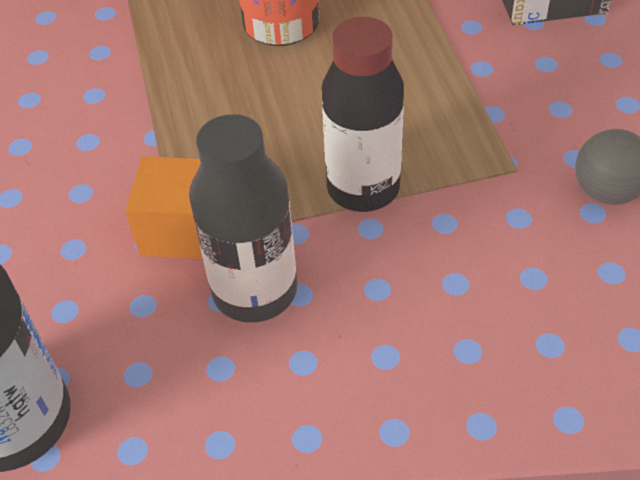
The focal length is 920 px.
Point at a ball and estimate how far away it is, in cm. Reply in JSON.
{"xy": [610, 167], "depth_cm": 50.1}
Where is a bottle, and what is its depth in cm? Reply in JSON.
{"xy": [363, 116], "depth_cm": 47.3}
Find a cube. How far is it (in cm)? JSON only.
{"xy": [163, 208], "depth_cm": 48.9}
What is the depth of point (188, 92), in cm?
60.2
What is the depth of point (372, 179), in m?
0.512
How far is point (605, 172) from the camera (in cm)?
50.3
